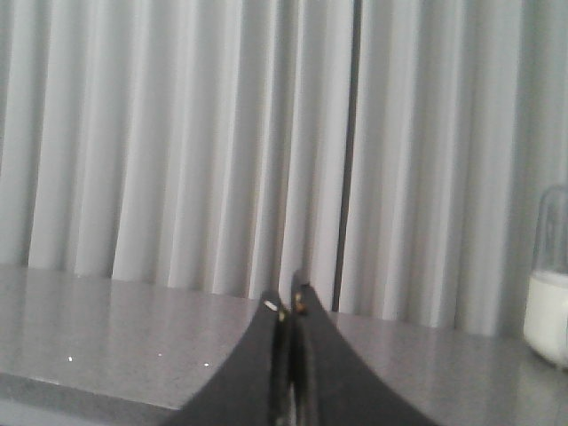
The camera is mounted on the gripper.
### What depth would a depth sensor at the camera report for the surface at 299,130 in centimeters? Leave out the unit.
117.1

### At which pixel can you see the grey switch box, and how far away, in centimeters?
no grey switch box in this image

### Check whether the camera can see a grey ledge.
yes

